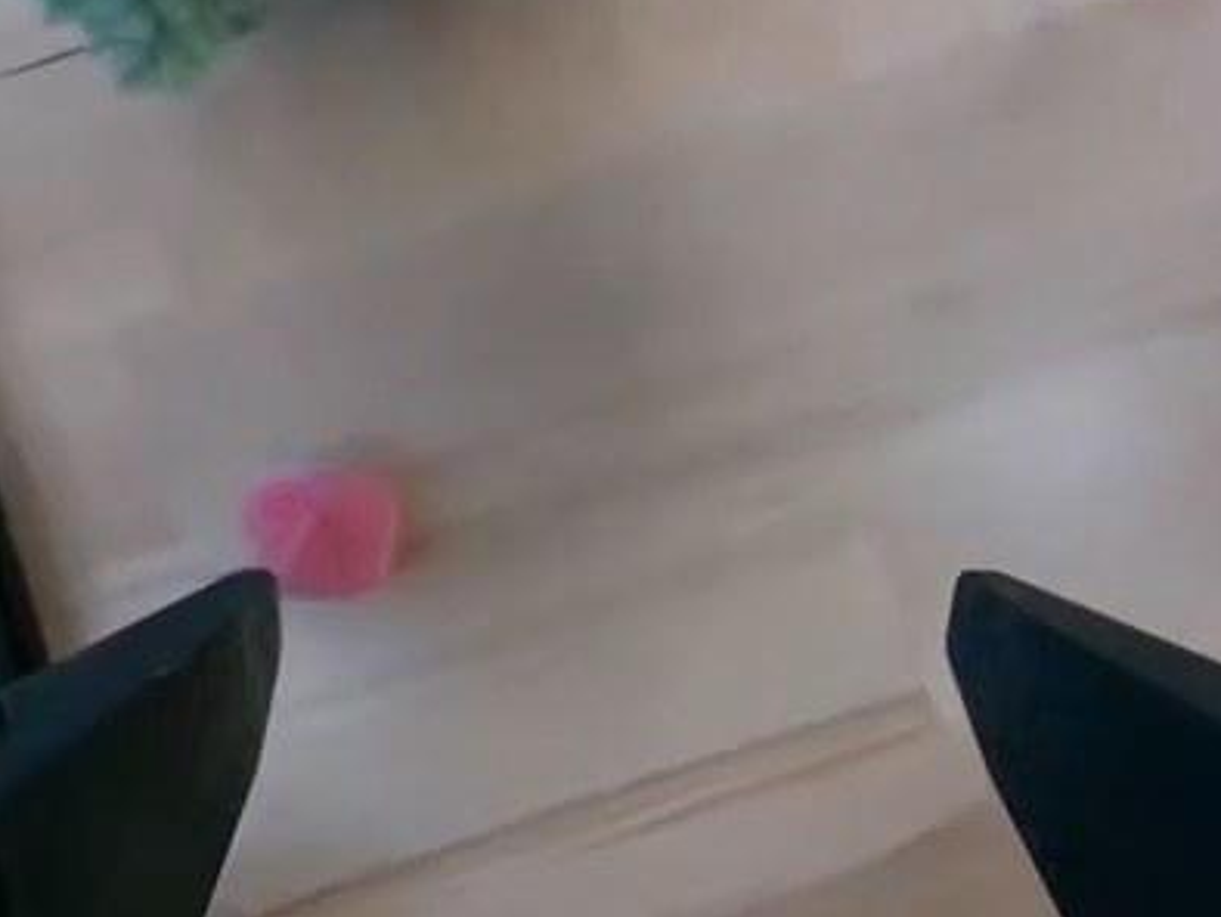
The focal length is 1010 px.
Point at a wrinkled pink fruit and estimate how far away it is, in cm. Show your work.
Position in the image: (323, 515)
Edge pixels: (246, 532), (398, 532)
Span in pixels = 398 - 246 = 152 px
True span ≈ 3.0 cm
Depth = focal length * true span / span in pixels = 1010 * 3.0 / 152 = 19.9 cm
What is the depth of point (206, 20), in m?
0.130
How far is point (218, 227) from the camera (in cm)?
20.6
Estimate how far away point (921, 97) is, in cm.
20.5
